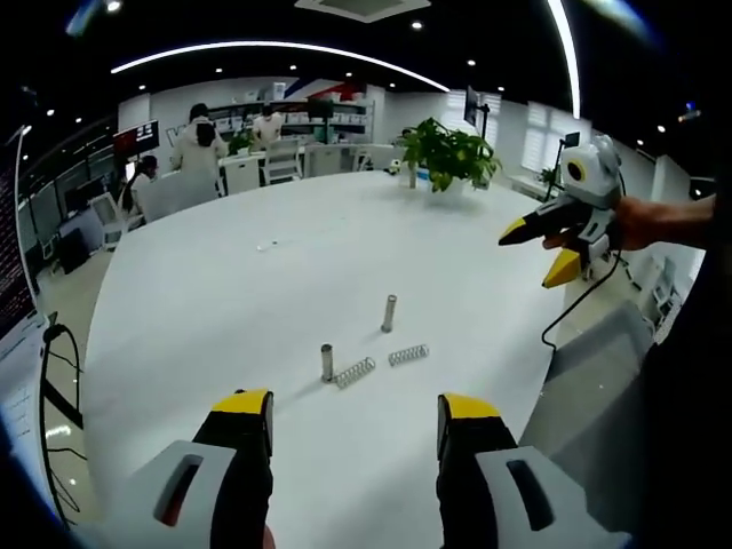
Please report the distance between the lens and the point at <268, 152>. ~2504 mm.
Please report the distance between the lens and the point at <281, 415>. ~224 mm.
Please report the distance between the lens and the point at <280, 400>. ~239 mm.
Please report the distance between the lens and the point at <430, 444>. ~205 mm.
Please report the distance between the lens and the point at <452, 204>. ~887 mm.
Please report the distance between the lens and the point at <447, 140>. ~695 mm.
